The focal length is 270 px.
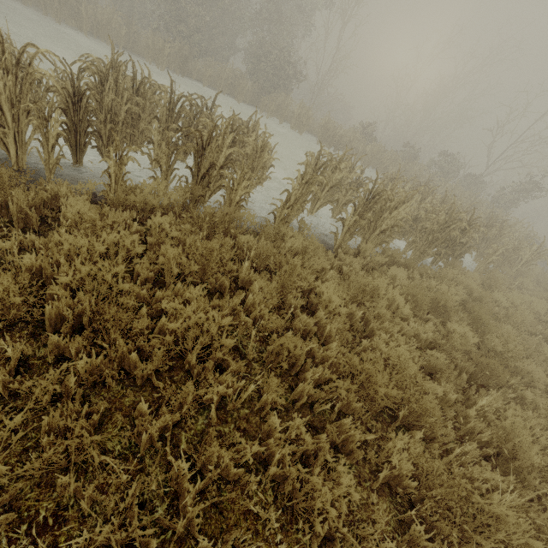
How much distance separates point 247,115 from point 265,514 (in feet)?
66.2

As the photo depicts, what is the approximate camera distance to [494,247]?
377 inches

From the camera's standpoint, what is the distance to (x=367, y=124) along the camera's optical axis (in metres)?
22.5

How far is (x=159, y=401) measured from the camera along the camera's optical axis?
2607mm

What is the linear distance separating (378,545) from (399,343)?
8.72 ft

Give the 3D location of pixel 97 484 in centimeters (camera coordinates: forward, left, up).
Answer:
(207, 134, -159)

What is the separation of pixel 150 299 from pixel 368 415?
318cm

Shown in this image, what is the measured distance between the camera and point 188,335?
3.08 meters

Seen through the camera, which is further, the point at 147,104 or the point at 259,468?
the point at 147,104

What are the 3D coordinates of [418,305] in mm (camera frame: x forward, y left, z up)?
(5527, -2910, -630)

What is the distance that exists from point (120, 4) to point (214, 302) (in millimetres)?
28902

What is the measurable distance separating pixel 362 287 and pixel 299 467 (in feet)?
10.5

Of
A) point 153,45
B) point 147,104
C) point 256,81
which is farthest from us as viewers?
point 256,81

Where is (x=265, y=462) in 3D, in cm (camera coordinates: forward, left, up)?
(263, 9, -182)

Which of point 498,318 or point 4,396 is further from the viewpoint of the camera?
point 498,318

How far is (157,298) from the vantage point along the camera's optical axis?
340 cm

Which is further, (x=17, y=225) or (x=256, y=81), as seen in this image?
(x=256, y=81)

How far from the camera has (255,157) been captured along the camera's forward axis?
22.7 ft

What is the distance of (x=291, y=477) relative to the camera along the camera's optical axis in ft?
7.85

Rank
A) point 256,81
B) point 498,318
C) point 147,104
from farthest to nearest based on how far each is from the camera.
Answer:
1. point 256,81
2. point 498,318
3. point 147,104

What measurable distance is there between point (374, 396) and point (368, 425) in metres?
0.37

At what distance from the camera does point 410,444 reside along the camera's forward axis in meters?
3.02
